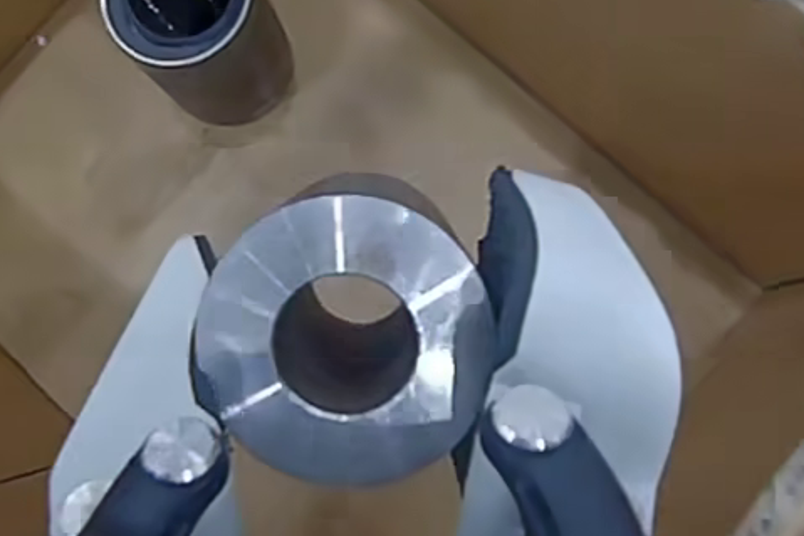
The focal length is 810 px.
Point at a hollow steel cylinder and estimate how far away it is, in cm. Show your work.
Location: (266, 397)
Opposite edges: (244, 232), (450, 451)
Size in the image = √((450 − 244)² + (451 − 232)²) = 301 px
Real size ≈ 3.7 cm
Distance from the camera = focal length × real size / size in the image = 810 × 3.7 / 301 = 10.0 cm
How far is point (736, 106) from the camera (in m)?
0.20
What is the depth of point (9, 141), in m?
0.33
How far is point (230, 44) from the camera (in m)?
0.25
